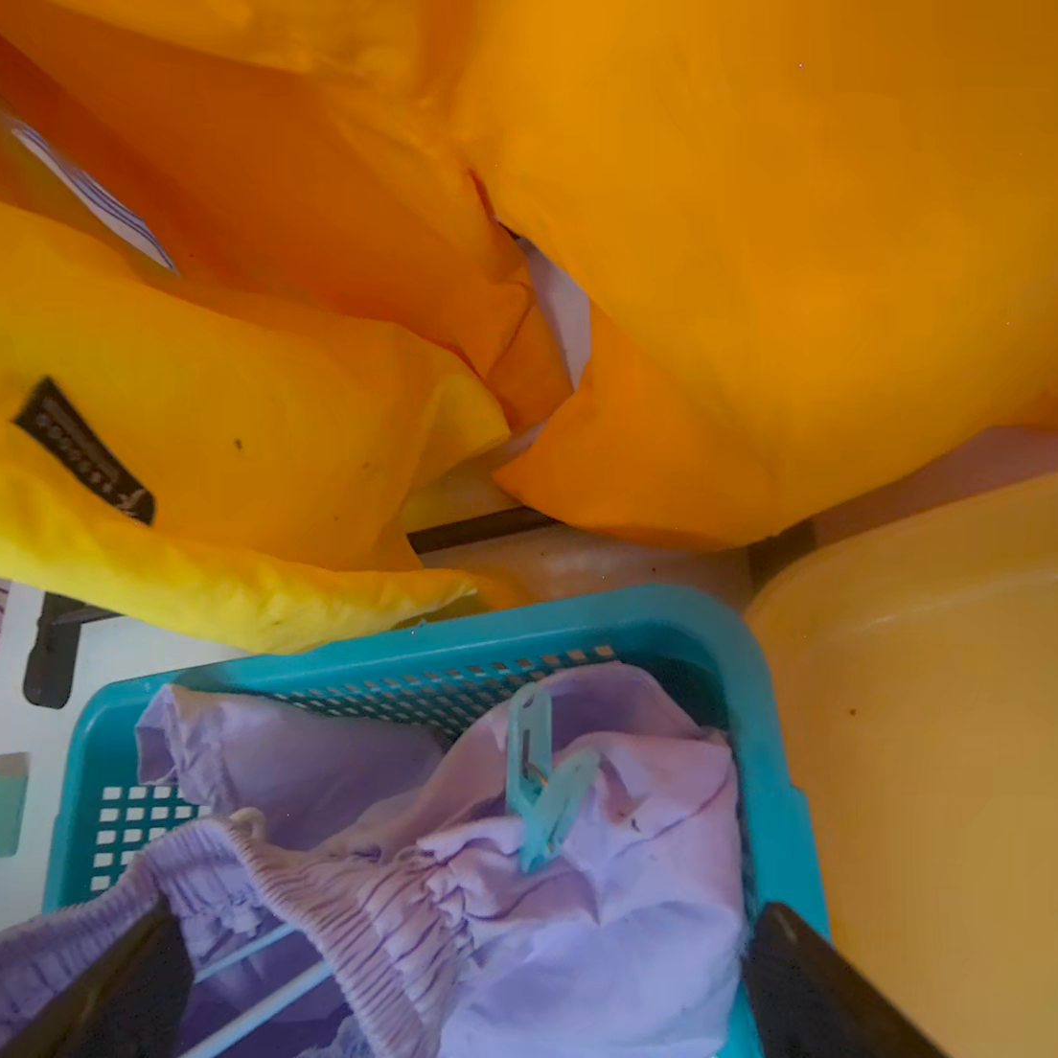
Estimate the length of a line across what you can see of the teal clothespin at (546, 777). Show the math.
Actual size ≈ 2.7 cm
Edge pixels: (506, 777), (594, 777)
Size in the image = 594 − 506 = 88 px
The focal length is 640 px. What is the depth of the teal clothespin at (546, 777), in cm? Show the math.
Depth = focal length × actual size / size in the image = 640 × 2.7 / 88 = 19.6 cm
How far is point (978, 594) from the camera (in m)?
0.253
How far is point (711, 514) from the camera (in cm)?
23.7
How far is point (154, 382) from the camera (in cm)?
17.0
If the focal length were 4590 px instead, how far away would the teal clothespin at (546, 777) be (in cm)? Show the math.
Depth = focal length × actual size / size in the image = 4590 × 2.7 / 88 = 140.8 cm
